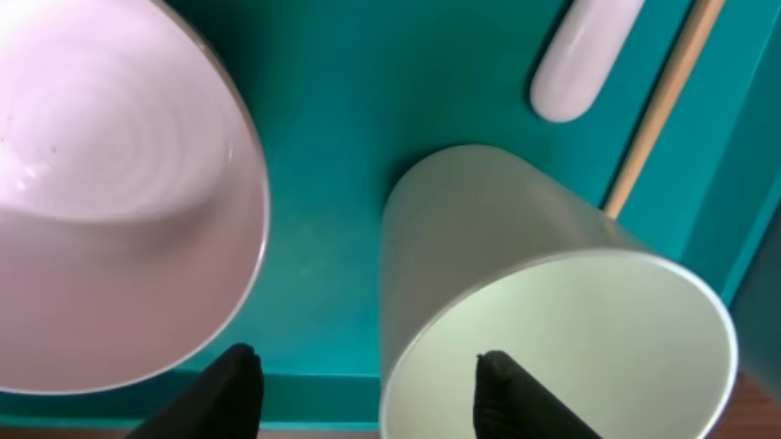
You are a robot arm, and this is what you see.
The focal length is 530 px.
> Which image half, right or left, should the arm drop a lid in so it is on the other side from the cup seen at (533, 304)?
Left.
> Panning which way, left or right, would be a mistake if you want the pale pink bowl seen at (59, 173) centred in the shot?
Right.
